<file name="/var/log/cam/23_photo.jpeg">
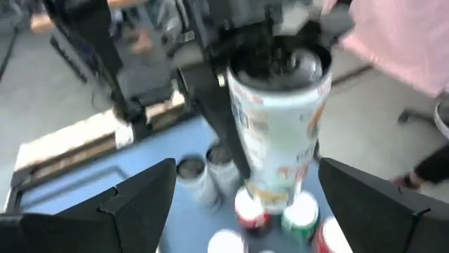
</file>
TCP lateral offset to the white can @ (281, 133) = Right: 0.8 inches.
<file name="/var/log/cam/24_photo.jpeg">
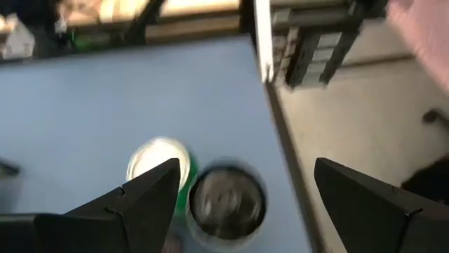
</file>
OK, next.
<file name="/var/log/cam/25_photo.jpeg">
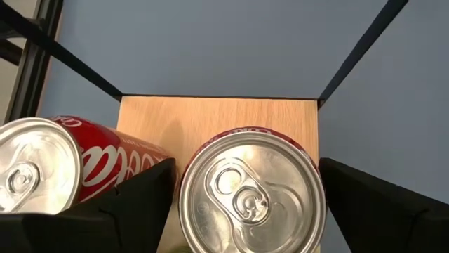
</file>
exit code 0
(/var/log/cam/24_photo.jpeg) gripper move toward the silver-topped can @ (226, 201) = Left: 0.4 inches; down: 1.7 inches; forward: 1.2 inches.
